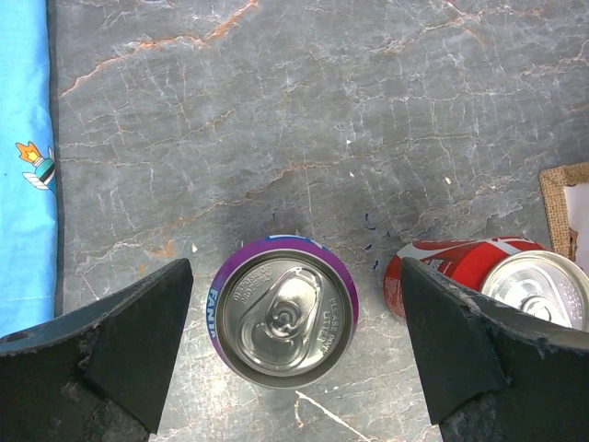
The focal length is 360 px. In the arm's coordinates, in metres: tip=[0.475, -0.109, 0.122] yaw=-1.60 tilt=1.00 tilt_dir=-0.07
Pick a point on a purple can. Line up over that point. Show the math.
Purple can: pixel (282, 299)
Going straight down, the gripper lands at: (294, 266)
Error right in the image ≈ -0.006 m
Error up in the image ≈ -0.013 m
Image right, in the arm's axes = (cos(yaw), sin(yaw)) = (cos(-1.60), sin(-1.60)) = (-0.029, -1.000)
Image up, in the arm's axes = (-sin(yaw), cos(yaw)) = (1.000, -0.029)
Move = error right × image right + error up × image up = -0.006 × (-0.029, -1.000) + (-0.013) × (1.000, -0.029) = (-0.013, 0.006) m
Goal = tip + move = (0.475, -0.109) + (-0.013, 0.006) = (0.462, -0.103) m
Distance to move = √((-0.013)² + 0.006²) = 0.014 m
Lined up before moving (within 0.02 m)? 0.014 < 0.02, so yes
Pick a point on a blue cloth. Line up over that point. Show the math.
Blue cloth: pixel (28, 166)
Going straight down, the gripper lands at: (294, 266)
Error right in the image ≈ -0.168 m
Error up in the image ≈ 0.065 m
Image right, in the arm's axes = (cos(yaw), sin(yaw)) = (cos(-1.60), sin(-1.60)) = (-0.029, -1.000)
Image up, in the arm's axes = (-sin(yaw), cos(yaw)) = (1.000, -0.029)
Move = error right × image right + error up × image up = -0.168 × (-0.029, -1.000) + 0.065 × (1.000, -0.029) = (0.070, 0.166) m
Goal = tip + move = (0.475, -0.109) + (0.070, 0.166) = (0.545, 0.057) m
Distance to move = √(0.070² + 0.166²) = 0.180 m
Lined up before moving (within 0.02 m)? 0.180 ≥ 0.02, so no
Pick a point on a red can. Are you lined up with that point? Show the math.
Red can: pixel (465, 261)
Going straight down, the gripper lands at: (294, 266)
Error right in the image ≈ 0.076 m
Error up in the image ≈ 0.000 m
Image right, in the arm's axes = (cos(yaw), sin(yaw)) = (cos(-1.60), sin(-1.60)) = (-0.029, -1.000)
Image up, in the arm's axes = (-sin(yaw), cos(yaw)) = (1.000, -0.029)
Move = error right × image right + error up × image up = 0.076 × (-0.029, -1.000) + 0.000 × (1.000, -0.029) = (-0.002, -0.076) m
Goal = tip + move = (0.475, -0.109) + (-0.002, -0.076) = (0.473, -0.185) m
Distance to move = √((-0.002)² + (-0.076)²) = 0.076 m
Lined up (within 0.02 m)? 0.076 ≥ 0.02, so no
